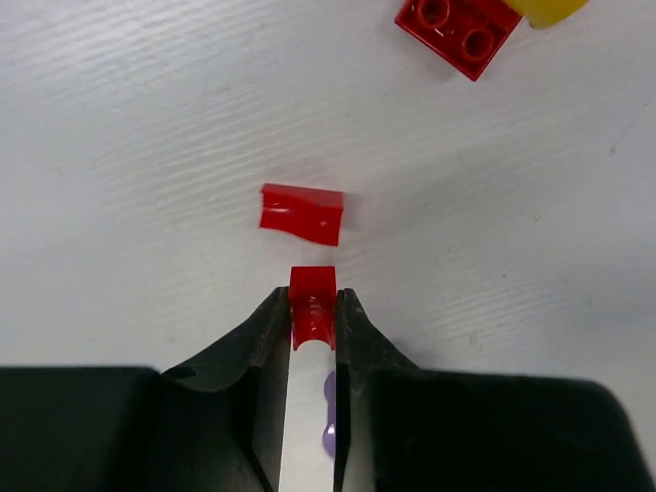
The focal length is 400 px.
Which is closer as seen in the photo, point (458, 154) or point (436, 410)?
point (436, 410)

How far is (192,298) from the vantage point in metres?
0.18

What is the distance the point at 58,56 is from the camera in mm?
136

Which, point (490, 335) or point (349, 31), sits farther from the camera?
point (490, 335)

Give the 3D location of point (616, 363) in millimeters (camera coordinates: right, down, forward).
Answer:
(142, 54, 192)

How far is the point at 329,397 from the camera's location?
0.20 metres

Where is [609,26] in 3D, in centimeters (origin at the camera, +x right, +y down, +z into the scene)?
(9.3, -7.4, 12.9)

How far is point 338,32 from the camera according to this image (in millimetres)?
131

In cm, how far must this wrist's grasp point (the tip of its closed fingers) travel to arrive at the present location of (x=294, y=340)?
1.7

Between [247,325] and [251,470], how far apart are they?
0.127 ft

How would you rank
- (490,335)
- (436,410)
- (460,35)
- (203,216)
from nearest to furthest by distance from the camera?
(436,410) → (460,35) → (203,216) → (490,335)

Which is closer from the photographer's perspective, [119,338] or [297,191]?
[297,191]

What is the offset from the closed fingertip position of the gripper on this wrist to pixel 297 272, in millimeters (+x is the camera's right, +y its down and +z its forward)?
(-4, -10, -4)

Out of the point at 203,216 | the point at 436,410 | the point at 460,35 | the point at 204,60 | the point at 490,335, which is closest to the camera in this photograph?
the point at 436,410

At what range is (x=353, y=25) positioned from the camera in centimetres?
13.0

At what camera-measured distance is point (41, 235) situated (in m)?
0.17

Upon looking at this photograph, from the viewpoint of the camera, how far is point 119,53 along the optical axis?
13.5 cm

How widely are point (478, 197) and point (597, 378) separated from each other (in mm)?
120

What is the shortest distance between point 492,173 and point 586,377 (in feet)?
0.40

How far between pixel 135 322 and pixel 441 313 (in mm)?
141

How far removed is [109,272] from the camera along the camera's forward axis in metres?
0.17

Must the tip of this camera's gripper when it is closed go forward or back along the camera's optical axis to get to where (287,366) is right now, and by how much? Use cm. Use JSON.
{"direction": "back", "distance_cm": 2.1}

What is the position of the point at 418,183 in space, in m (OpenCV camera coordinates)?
(0.036, -0.026, 0.154)

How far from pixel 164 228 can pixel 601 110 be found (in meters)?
0.17

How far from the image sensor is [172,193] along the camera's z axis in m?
0.16

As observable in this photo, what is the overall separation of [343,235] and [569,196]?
0.09 m

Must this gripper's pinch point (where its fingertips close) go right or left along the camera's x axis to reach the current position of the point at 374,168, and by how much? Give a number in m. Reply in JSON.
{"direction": "right", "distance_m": 0.025}
